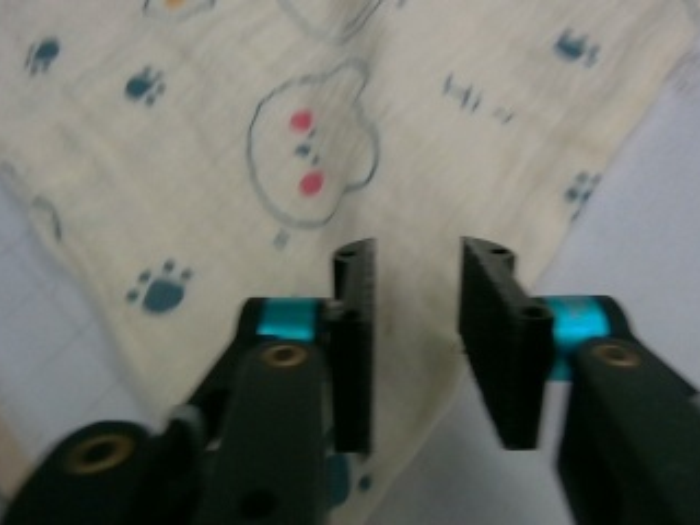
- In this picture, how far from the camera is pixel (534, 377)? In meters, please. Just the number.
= 0.072
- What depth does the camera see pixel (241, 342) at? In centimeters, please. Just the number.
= 7.6
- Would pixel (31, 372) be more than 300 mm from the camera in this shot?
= no
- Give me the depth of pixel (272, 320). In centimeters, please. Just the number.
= 8.0
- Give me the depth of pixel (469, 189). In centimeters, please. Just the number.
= 13.7
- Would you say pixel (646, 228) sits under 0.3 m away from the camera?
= yes
